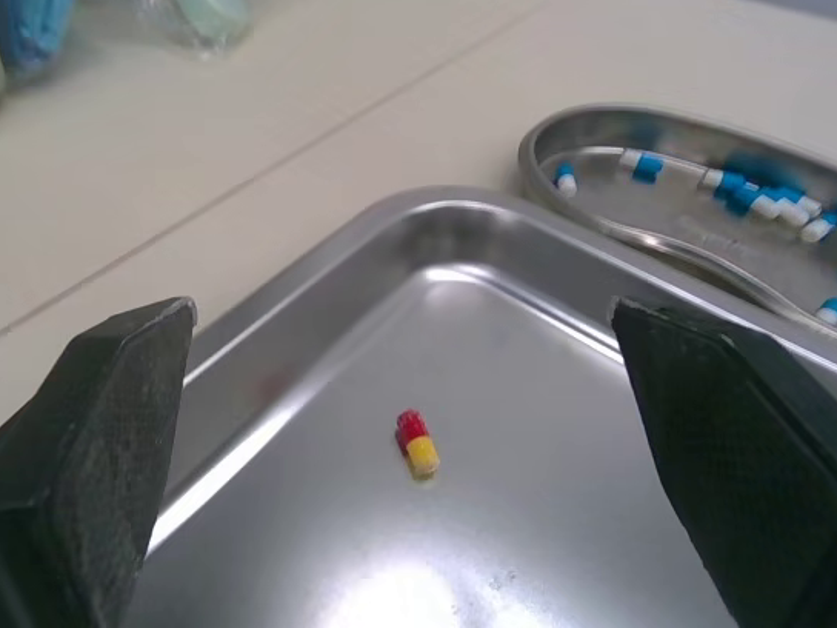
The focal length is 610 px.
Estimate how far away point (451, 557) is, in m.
0.158
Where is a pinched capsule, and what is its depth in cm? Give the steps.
Position in the image: (416, 442)
Endpoints: (403, 413), (429, 476)
Apparent size = √((429 − 403)² + (476 − 413)²) = 68 px
Physical size ≈ 1.9 cm
Distance = focal length × physical size ÷ apparent size = 610 × 1.9 ÷ 68 = 17.0 cm
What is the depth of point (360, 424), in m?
0.187
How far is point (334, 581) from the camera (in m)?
0.153
